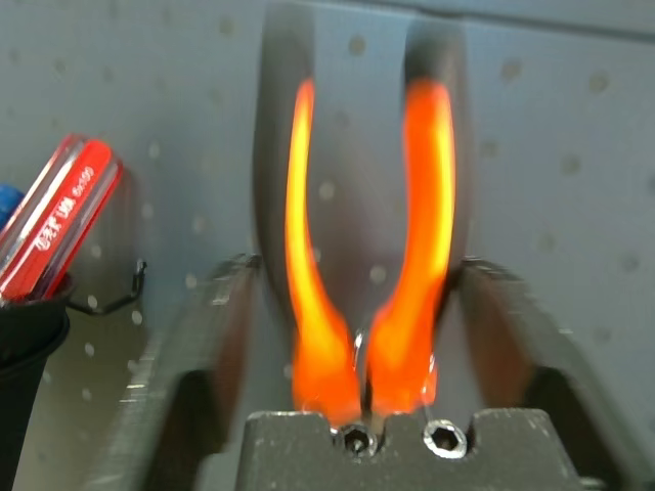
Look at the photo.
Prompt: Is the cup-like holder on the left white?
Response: No, the holder on the left is black.

Prompt: How far away from the viewer does the orange-and-black-handled pliers at <426, 194> sit?
Response: Maybe 12.6 cm.

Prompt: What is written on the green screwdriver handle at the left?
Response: The handle at the left is red and clear rather than green, and the marking on it includes "6x100".

Prompt: How far is the spot at <27, 48> from where the picture was taken?
Response: Maybe 18.1 cm.

Prompt: Is the spot at <580, 101> in front of the spot at <147, 204>, as seen from the camera? Write 1 for yes and 0 for no.
Response: 1

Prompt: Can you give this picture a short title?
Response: Tools at a Grey Pegboard

